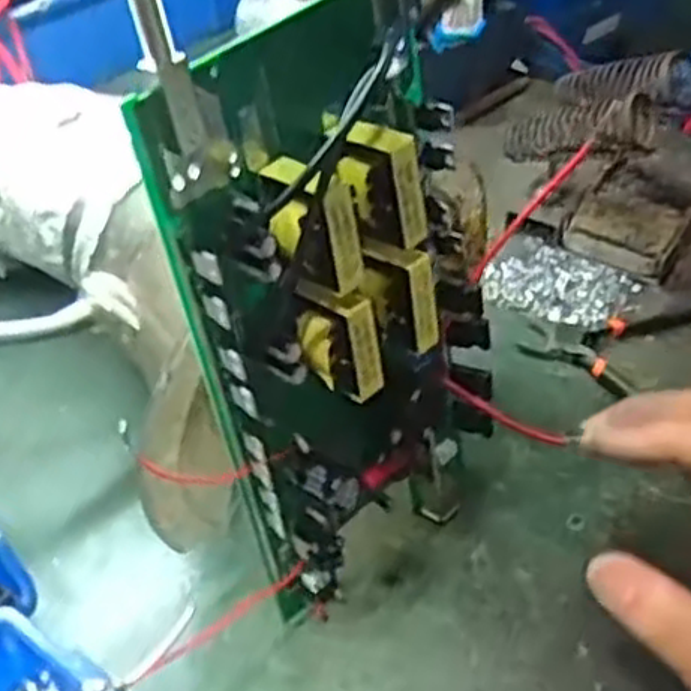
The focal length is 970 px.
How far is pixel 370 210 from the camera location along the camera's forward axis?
1.156 ft

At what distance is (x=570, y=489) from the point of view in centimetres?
50.5

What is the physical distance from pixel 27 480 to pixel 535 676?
275mm

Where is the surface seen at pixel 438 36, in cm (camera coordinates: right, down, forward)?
(6.2, -21.0, 67.1)

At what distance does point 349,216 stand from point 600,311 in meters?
0.317

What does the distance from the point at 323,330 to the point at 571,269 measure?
11.73 inches

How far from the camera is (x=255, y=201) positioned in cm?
33.9

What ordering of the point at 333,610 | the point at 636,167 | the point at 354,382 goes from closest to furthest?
the point at 354,382 < the point at 333,610 < the point at 636,167

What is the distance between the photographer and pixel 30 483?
0.508m

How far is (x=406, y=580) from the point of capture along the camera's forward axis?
0.469 meters

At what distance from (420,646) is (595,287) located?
0.272 m

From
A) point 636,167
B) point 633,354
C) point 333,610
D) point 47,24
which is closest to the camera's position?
point 333,610

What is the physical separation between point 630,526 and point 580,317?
151 mm

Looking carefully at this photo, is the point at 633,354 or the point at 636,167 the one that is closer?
the point at 633,354

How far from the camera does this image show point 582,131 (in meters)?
0.606

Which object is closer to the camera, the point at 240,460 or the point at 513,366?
the point at 240,460

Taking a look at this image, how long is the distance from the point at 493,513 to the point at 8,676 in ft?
0.804

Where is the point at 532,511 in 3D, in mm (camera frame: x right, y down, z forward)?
(94, 84, 500)

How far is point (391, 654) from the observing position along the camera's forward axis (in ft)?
1.455

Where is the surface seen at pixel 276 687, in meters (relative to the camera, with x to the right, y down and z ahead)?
(-0.031, 0.153, 0.432)

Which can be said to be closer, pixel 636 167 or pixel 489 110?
pixel 636 167

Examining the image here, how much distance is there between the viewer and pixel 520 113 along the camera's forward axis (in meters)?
0.749

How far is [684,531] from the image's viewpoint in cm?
49.2
